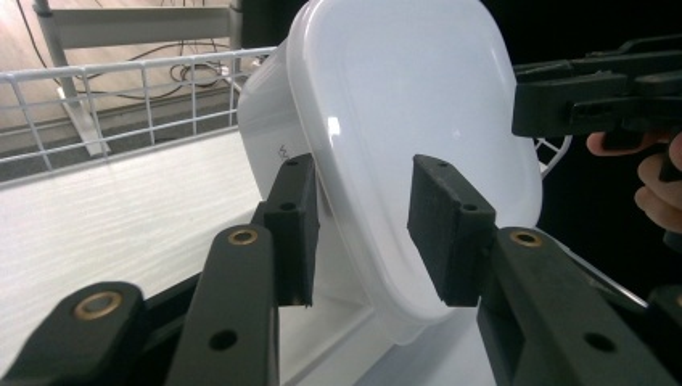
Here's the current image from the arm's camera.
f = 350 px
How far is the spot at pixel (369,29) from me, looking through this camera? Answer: roughly 182 mm
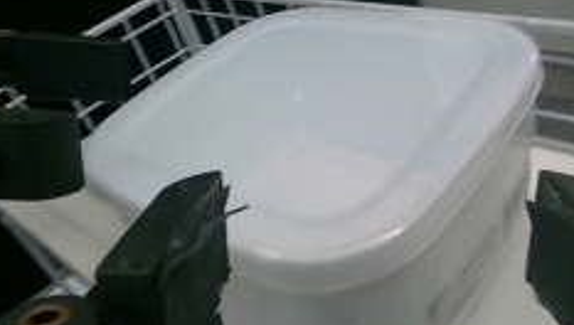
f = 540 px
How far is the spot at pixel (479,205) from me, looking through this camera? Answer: roughly 136 mm
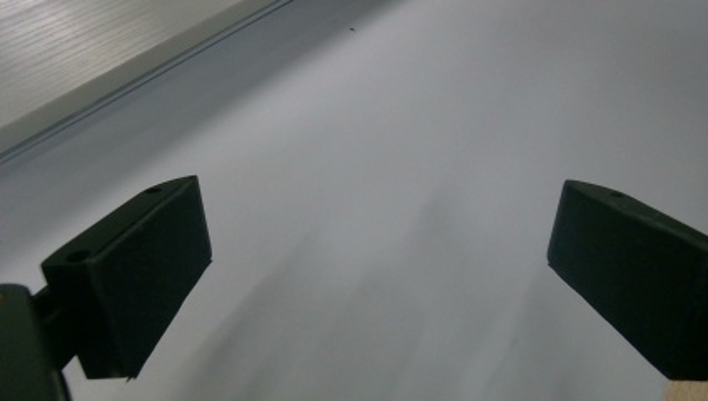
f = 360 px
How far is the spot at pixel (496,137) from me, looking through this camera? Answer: roughly 171 mm
